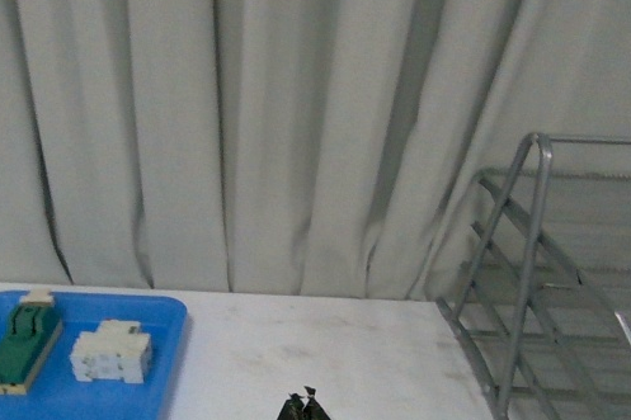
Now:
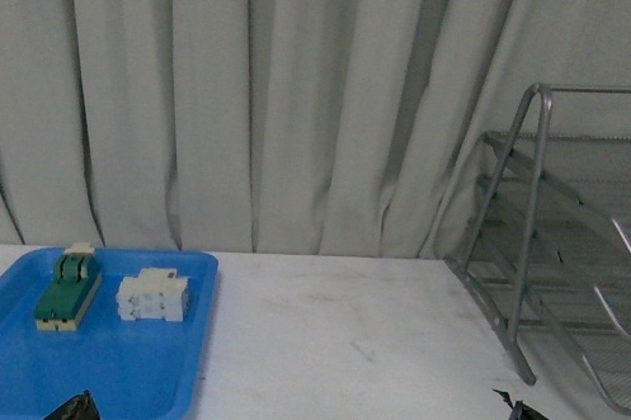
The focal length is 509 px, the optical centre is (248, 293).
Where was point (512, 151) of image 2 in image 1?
[508, 201]
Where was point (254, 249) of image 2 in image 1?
[231, 288]
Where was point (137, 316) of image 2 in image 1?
[94, 377]
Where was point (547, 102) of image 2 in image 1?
[547, 154]
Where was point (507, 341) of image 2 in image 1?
[497, 414]
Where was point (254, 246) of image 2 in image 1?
[231, 286]
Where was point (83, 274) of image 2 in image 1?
[37, 328]
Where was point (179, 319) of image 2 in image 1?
[139, 381]
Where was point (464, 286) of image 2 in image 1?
[455, 336]
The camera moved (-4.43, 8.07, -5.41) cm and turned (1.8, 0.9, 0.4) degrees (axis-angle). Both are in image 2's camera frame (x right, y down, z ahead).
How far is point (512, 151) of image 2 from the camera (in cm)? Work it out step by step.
Same point in image 1: (508, 201)
Lens distortion: small
With the camera's turn undone = (508, 201) rotated by (-1.8, -0.9, -0.4) degrees = (496, 216)
Shift in y = 216 - 151 = 65 px
Pixels from centre = 216 - 293 = -77 px
Depth = (focal length * move down - pixels from centre * move ahead) / shift = (509 * 8.07 - (-77) * (-5.41)) / 65 = (4107.63 - 416.57) / 65 = 3691.06 / 65 = 56.8 cm
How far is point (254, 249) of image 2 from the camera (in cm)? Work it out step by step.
Same point in image 1: (231, 288)
Lens distortion: small
With the camera's turn undone = (231, 288) rotated by (-1.8, -0.9, -0.4) degrees = (223, 304)
Shift in y = 304 - 249 = 55 px
Pixels from centre = 304 - 293 = 11 px
Depth = (focal length * move down - pixels from centre * move ahead) / shift = (509 * 8.07 - 11 * (-5.41)) / 55 = (4107.63 - (-59.51)) / 55 = 4167.14 / 55 = 75.8 cm
